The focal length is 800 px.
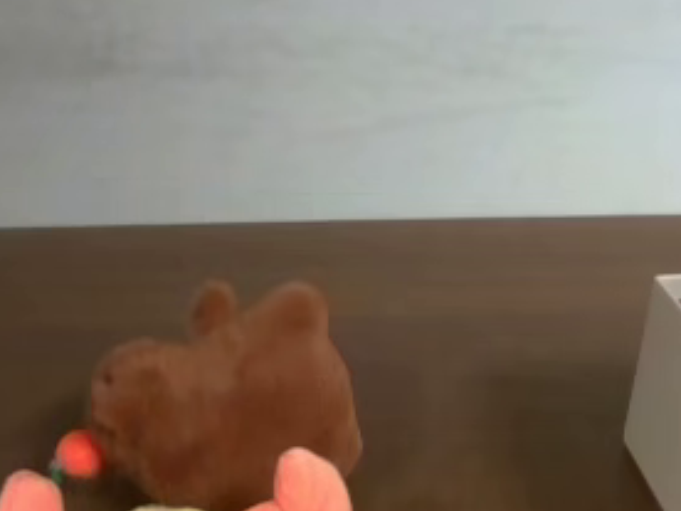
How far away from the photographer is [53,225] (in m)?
0.629

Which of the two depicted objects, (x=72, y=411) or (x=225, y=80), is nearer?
(x=72, y=411)

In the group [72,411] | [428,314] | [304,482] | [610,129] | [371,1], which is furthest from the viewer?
[610,129]

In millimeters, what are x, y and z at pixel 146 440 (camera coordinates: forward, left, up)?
(330, 78, -76)

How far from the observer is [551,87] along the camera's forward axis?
590 mm

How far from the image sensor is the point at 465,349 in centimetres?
46.1

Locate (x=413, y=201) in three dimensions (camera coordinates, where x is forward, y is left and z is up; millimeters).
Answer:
(626, -58, 42)

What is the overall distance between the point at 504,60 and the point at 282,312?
0.325 m

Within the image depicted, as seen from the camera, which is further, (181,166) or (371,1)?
(181,166)

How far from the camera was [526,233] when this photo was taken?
0.607 metres

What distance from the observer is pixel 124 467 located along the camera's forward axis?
0.340 metres

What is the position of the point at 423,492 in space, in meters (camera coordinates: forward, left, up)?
(0.355, -0.038, -0.107)

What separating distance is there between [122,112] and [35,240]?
0.373 ft

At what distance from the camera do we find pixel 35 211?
2.045ft

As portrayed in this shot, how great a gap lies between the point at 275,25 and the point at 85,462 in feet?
1.101

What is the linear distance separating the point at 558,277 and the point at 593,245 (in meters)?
0.062

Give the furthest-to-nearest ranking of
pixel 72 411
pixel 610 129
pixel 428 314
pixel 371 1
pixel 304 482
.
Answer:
pixel 610 129 > pixel 371 1 > pixel 428 314 > pixel 72 411 > pixel 304 482

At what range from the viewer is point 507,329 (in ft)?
1.575

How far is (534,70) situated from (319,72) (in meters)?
0.156

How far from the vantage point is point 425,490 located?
0.356 metres

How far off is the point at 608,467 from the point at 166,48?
0.404 m

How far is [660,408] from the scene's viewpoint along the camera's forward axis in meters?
0.346

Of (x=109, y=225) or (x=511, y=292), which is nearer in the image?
(x=511, y=292)
